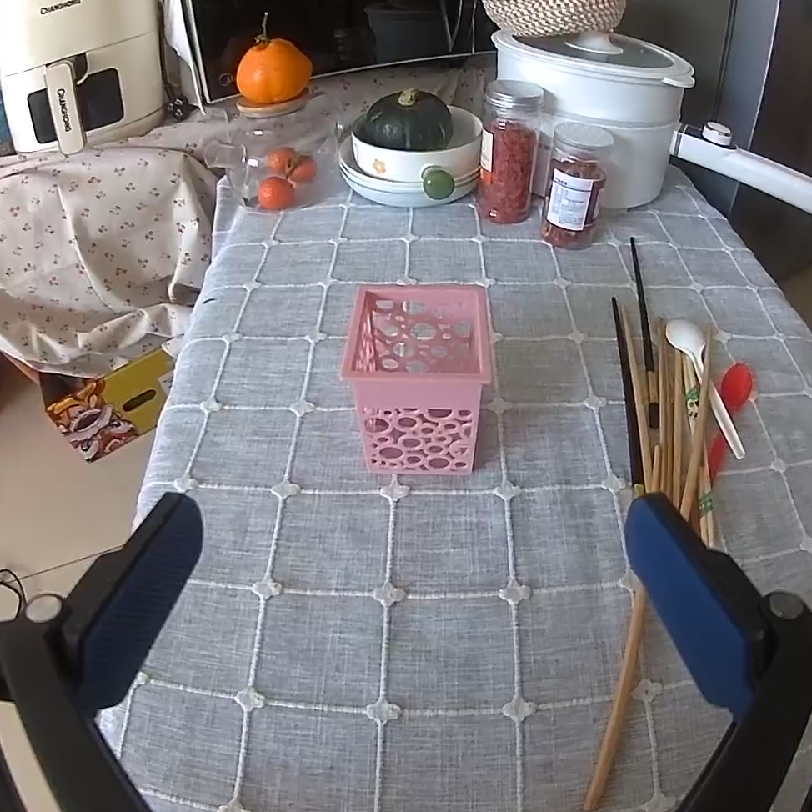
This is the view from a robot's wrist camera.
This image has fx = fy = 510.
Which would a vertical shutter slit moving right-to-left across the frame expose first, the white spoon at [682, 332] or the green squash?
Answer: The white spoon.
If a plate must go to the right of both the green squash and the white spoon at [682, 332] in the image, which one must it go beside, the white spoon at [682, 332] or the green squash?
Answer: The white spoon.
